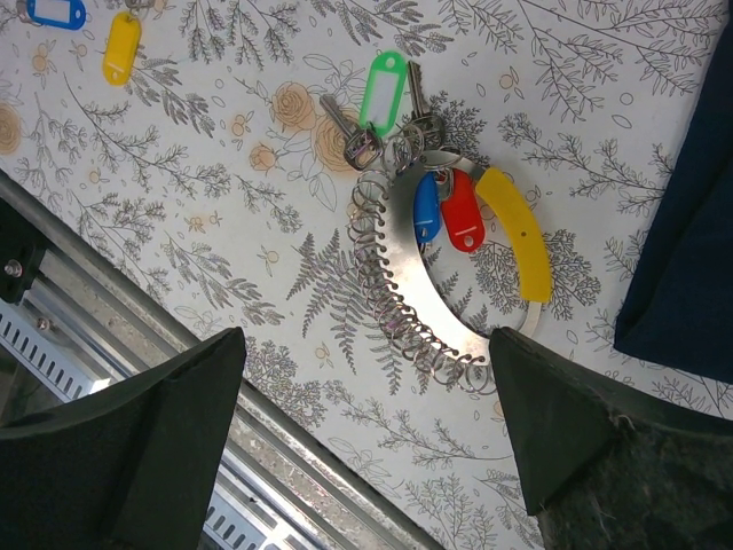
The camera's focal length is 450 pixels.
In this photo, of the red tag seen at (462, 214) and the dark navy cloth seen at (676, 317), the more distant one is the red tag.
